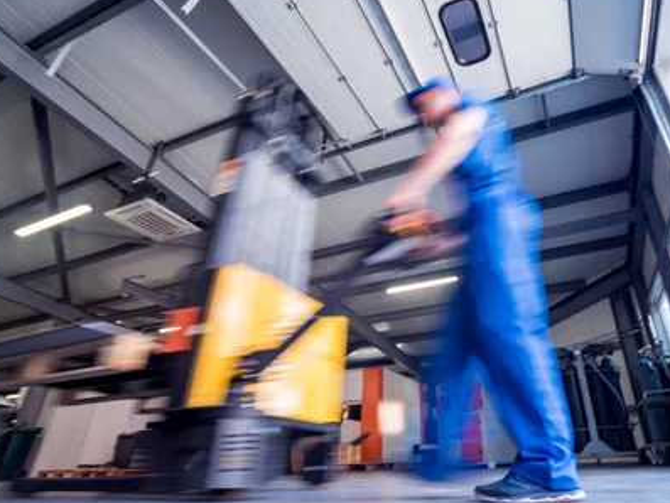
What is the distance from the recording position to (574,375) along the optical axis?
6.22 metres

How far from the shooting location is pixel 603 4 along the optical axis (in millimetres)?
3081

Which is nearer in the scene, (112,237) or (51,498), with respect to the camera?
(51,498)

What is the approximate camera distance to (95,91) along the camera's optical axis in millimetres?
4550

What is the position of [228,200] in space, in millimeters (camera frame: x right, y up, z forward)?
(-602, 296, 2523)

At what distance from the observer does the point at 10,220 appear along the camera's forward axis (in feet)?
22.1

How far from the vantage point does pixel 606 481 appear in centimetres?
244

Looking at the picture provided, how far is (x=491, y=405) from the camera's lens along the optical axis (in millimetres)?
1538

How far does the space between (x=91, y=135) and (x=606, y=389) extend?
7.23 m

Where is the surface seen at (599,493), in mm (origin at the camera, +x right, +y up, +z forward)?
(1000, -910, 1658)

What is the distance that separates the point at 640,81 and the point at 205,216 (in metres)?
4.87

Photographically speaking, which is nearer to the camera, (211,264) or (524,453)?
(524,453)

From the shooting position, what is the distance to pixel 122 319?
34.5 ft

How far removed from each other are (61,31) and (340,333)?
3686 millimetres

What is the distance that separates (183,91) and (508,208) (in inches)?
156

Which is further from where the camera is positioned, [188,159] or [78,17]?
[188,159]

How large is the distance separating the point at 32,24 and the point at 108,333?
10.8ft

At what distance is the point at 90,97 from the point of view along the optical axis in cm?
461

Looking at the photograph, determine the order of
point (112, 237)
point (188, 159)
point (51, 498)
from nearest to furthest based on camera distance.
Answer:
point (51, 498) → point (188, 159) → point (112, 237)

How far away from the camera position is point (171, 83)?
4473 millimetres

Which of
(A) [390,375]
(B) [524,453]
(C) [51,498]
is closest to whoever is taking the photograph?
(B) [524,453]

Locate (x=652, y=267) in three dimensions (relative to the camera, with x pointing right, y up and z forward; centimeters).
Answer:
(457, -23, 621)

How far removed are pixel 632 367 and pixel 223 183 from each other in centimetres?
731
